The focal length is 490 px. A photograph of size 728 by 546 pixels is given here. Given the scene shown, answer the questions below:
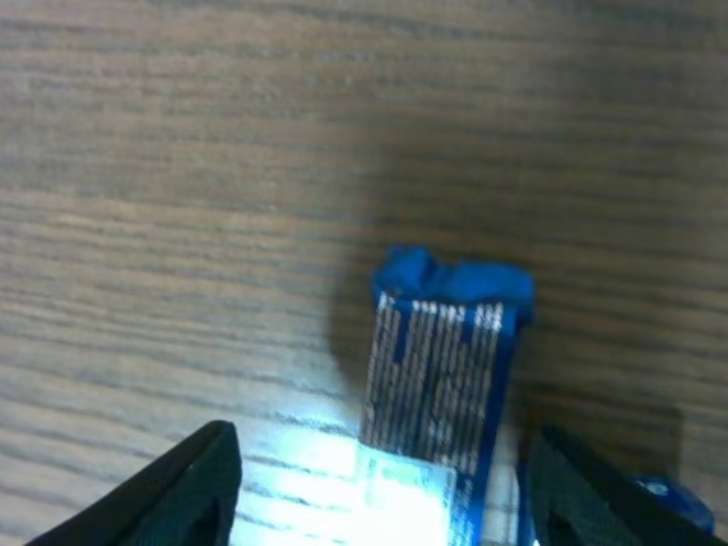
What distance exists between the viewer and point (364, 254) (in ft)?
0.434

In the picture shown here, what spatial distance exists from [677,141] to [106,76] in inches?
6.21

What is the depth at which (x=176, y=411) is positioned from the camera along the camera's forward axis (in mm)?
143

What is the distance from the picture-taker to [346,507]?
13.4cm

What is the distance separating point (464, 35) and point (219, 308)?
0.326 ft

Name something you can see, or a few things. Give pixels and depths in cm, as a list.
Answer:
- narrow blue packet [445, 378]: 11.1 cm

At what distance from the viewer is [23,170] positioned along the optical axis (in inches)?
6.00

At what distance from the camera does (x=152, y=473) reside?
2.81 inches

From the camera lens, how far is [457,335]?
111 mm

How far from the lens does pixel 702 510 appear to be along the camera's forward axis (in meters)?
0.106

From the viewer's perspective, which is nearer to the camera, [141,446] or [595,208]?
[595,208]

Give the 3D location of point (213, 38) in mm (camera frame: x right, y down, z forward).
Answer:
(-43, -66, 140)

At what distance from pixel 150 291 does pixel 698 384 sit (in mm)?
148

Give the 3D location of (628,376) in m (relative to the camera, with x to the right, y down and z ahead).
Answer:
(0.066, 0.026, 0.120)

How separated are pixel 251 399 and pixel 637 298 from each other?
106 millimetres

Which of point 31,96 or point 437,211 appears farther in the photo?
point 31,96

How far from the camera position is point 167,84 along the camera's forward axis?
0.143 m
